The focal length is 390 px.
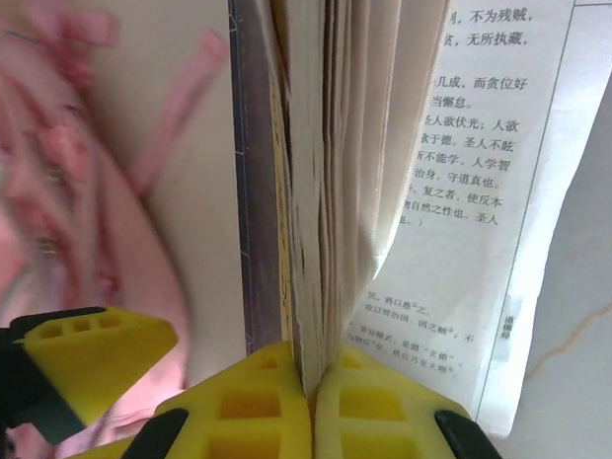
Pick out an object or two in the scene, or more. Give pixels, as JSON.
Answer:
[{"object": "navy book", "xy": [288, 189]}]

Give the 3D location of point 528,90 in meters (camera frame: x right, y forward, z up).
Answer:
(0.092, 0.159, 0.058)

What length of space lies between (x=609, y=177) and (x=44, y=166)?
0.35 metres

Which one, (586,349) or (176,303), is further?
(176,303)

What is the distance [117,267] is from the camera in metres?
0.26

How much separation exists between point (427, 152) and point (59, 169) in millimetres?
271

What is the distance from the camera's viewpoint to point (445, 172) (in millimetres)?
177

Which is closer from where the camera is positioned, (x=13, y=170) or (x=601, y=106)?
(x=601, y=106)

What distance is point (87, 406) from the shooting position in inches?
7.23

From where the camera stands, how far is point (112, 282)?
258mm

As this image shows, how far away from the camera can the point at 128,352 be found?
0.610 feet

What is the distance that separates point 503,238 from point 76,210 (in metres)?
0.27

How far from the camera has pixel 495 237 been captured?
0.17 m

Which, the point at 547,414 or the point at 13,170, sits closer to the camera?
the point at 547,414

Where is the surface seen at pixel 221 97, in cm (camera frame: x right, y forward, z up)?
(-5.7, 26.0, 9.0)

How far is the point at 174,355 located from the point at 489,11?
0.28 m

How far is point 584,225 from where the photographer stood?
0.496 ft

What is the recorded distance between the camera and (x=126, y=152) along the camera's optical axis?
329mm
